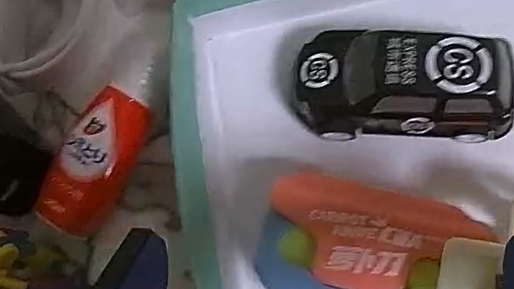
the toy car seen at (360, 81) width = 3 centimetres.
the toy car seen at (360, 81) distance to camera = 16 centimetres.
